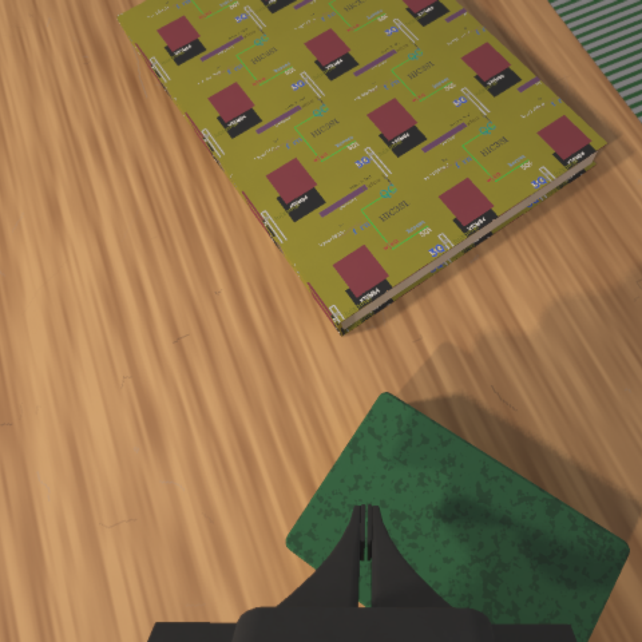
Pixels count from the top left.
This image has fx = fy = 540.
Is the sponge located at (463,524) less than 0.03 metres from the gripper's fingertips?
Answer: No.
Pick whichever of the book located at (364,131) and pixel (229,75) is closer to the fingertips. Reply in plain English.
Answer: The nearer one: the book located at (364,131).
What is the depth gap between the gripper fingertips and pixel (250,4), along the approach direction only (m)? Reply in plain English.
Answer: About 0.204 metres, forward only.
